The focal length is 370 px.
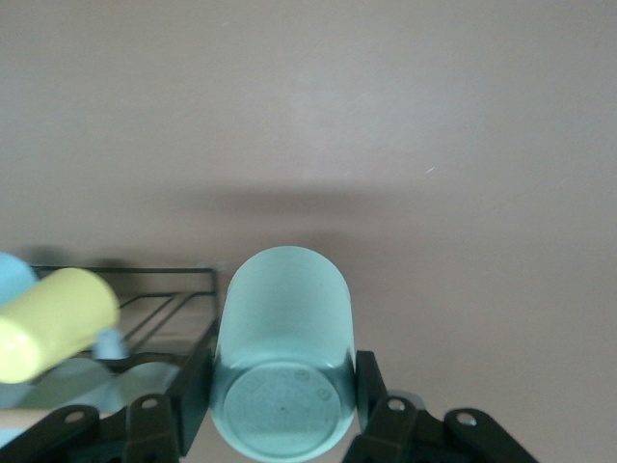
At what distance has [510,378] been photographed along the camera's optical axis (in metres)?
0.442

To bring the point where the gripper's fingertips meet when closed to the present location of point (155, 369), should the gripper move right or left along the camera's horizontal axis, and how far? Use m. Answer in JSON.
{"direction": "left", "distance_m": 0.143}

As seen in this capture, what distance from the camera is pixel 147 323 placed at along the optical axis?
43.8cm

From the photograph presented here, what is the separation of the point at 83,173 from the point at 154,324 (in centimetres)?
18.8

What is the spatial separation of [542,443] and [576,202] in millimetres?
301

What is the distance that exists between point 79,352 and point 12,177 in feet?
0.703

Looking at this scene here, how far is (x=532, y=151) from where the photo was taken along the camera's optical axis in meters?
0.385

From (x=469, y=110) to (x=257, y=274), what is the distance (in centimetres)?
30.6

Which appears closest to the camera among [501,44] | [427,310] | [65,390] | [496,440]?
[496,440]

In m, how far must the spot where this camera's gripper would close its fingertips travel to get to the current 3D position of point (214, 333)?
0.267

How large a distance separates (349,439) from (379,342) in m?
0.137

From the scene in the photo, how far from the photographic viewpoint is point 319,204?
40.4 centimetres

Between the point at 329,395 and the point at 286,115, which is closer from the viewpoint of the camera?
the point at 329,395

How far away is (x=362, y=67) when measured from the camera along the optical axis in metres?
0.373

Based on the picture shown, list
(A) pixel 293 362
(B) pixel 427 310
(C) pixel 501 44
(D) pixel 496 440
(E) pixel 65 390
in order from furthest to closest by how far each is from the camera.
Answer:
(B) pixel 427 310 > (C) pixel 501 44 > (E) pixel 65 390 > (A) pixel 293 362 > (D) pixel 496 440

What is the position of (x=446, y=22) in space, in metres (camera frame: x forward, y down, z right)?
(0.361, -0.206, 0.133)

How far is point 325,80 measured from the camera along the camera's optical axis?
376mm

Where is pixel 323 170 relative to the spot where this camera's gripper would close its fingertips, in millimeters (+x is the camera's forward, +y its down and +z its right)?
(232, -126, 24)

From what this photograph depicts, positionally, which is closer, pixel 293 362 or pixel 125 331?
pixel 293 362

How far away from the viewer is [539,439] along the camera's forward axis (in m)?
0.458

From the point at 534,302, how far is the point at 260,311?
15.16 inches

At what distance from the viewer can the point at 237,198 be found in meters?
0.405

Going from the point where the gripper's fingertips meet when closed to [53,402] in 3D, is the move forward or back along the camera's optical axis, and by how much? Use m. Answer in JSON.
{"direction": "forward", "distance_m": 0.144}

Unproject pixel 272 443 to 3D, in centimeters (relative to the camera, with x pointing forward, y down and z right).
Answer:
(14.2, 8.1, -1.5)

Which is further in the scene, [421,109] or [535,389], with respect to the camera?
[535,389]

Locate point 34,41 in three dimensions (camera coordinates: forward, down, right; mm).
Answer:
(377, -194, -282)

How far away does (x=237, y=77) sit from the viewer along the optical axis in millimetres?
378
